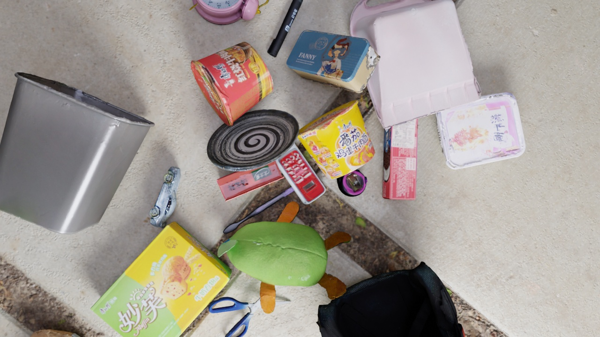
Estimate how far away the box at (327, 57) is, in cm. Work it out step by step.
Endpoints: (293, 47), (374, 69)
Physical size ≈ 16.0 cm
Size in the image = √((374 − 293)² + (69 − 47)²) = 84 px
Focal length ≈ 430 px
Depth = focal length × physical size / size in the image = 430 × 16.0 / 84 = 81.9 cm
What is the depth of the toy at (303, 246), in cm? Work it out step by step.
Endpoints: (268, 222), (331, 299)
Physical size ≈ 19.0 cm
Size in the image = √((331 − 268)² + (299 − 222)²) = 99 px
Depth = focal length × physical size / size in the image = 430 × 19.0 / 99 = 82.5 cm
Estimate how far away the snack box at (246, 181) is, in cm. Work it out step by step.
Endpoints: (220, 190), (278, 167)
Physical size ≈ 11.6 cm
Size in the image = √((278 − 220)² + (190 − 167)²) = 62 px
Depth = focal length × physical size / size in the image = 430 × 11.6 / 62 = 80.5 cm
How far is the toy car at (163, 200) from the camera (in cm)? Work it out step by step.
Endpoints: (179, 168), (155, 226)
Physical size ≈ 12.1 cm
Size in the image = √((179 − 155)² + (226 − 168)²) = 63 px
Depth = focal length × physical size / size in the image = 430 × 12.1 / 63 = 82.6 cm
